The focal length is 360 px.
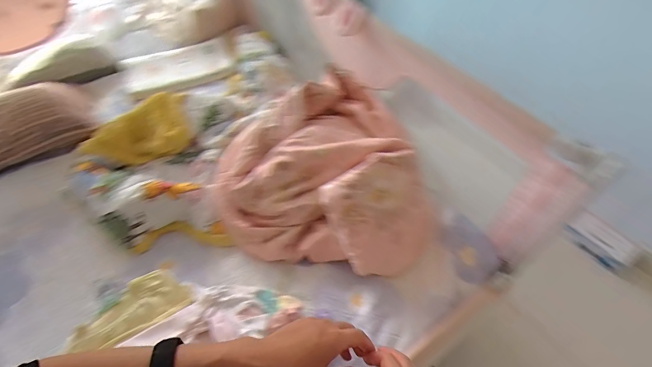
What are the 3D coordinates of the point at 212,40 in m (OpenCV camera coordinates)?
(-0.558, -0.704, 1.773)

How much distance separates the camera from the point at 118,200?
109.5 cm

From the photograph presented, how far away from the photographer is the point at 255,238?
108.3 cm

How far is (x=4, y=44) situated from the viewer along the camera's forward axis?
1.725m

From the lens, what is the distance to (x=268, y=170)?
108.3 cm

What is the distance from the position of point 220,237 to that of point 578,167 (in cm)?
94.1

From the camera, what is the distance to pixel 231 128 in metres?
1.270

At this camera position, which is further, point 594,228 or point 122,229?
point 594,228

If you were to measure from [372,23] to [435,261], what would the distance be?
2.398 ft

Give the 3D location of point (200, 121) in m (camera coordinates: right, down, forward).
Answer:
(-0.465, -0.231, 1.333)

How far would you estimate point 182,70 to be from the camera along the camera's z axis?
1.654 m

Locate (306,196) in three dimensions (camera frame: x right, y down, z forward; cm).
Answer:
(-5.7, 3.9, 106.7)

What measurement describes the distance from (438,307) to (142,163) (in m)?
1.121

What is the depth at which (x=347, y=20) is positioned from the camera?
108.3cm

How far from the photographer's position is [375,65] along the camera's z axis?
3.910 feet

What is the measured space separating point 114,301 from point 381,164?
79.7 centimetres

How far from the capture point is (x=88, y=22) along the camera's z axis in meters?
1.646

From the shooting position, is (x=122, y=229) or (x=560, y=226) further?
(x=122, y=229)

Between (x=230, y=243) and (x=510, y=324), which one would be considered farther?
(x=510, y=324)

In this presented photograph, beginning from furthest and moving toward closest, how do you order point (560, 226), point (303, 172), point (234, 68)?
point (234, 68) > point (303, 172) > point (560, 226)

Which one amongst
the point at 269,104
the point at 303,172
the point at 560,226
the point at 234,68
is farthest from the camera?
the point at 234,68

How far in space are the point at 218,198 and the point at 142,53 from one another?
1.115m

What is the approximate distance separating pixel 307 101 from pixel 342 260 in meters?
0.515
